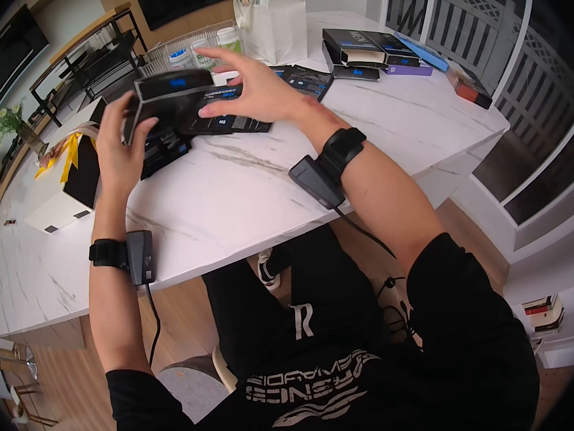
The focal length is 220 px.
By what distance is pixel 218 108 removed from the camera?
25.0cm

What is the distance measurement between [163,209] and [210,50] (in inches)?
9.30

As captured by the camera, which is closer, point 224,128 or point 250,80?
point 250,80

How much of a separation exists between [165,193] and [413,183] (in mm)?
350

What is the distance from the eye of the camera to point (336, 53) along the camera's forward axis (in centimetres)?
39.2

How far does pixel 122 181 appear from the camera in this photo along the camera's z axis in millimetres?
229

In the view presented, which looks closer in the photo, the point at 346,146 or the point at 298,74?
the point at 346,146

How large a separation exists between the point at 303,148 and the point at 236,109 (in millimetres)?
120

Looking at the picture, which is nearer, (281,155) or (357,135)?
(357,135)

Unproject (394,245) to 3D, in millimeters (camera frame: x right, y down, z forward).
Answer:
(136, 38, 256)

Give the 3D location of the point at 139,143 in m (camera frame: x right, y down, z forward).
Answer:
(-0.195, -0.096, 0.236)

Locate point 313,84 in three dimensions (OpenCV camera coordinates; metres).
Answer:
(0.056, -0.261, 0.388)

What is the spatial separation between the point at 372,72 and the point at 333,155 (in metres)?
0.308

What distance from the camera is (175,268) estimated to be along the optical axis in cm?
26.1

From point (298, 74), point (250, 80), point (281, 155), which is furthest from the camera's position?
point (298, 74)

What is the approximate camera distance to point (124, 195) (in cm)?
23.9

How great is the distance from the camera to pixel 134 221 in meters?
0.295

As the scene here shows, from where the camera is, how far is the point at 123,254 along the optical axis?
0.225 meters

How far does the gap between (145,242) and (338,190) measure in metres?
0.248

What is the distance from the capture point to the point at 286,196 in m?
0.293

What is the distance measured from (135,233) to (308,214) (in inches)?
8.97

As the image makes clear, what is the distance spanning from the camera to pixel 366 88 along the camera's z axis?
0.385 metres

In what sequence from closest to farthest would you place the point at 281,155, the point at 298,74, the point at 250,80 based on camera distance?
1. the point at 250,80
2. the point at 281,155
3. the point at 298,74
